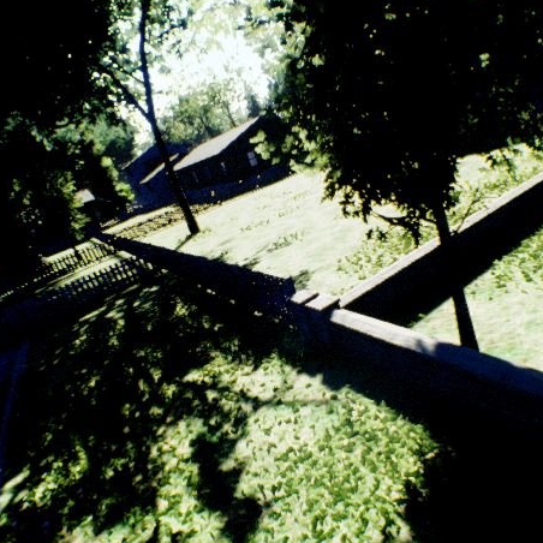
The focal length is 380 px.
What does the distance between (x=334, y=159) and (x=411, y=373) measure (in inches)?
125

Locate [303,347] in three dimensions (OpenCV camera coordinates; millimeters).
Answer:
(620, 1477, 7495)

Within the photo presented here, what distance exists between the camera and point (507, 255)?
8174mm

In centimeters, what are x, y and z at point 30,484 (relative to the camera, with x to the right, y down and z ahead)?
(-391, 346, 635)

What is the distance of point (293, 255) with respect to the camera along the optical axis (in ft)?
43.9

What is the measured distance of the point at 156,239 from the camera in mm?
28496

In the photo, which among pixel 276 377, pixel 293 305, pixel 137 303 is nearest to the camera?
pixel 276 377

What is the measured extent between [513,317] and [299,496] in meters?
4.38

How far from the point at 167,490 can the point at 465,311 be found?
15.7 ft

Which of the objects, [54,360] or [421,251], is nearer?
[421,251]

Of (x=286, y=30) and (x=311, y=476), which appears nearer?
(x=286, y=30)

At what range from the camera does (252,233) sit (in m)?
19.0

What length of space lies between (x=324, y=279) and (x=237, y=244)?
831 cm

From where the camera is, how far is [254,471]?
195 inches

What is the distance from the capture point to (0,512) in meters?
6.02

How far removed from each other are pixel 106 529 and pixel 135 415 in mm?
2299

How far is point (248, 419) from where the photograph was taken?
6.06 metres

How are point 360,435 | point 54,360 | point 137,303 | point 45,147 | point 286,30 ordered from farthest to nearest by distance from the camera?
point 45,147 → point 137,303 → point 54,360 → point 360,435 → point 286,30

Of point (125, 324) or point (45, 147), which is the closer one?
point (125, 324)

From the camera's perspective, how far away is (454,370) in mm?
4567

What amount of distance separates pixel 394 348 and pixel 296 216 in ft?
47.6

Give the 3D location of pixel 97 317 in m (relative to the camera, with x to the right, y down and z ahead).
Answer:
(-6.40, 1.69, 14.30)

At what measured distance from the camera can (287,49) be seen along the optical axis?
5121 millimetres
